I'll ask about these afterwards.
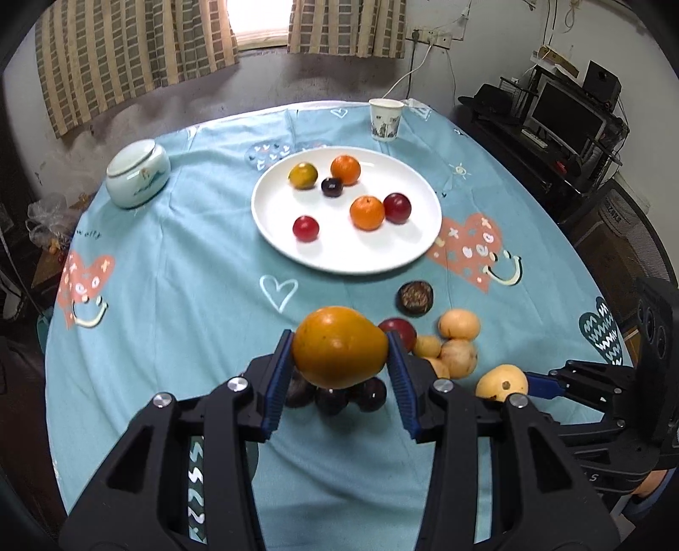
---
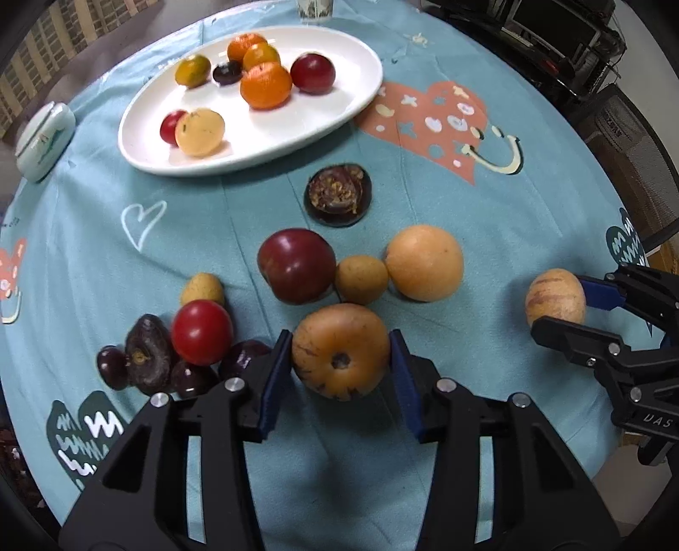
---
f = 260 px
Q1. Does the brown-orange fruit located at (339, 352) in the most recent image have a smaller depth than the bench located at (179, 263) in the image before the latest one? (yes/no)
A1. Yes.

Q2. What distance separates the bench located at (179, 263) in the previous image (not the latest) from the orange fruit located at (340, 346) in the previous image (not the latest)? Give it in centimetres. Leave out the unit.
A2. 28.5

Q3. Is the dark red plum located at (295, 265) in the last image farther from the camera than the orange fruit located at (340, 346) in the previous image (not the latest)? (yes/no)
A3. Yes.

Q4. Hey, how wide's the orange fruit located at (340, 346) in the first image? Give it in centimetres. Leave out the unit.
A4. 4.1

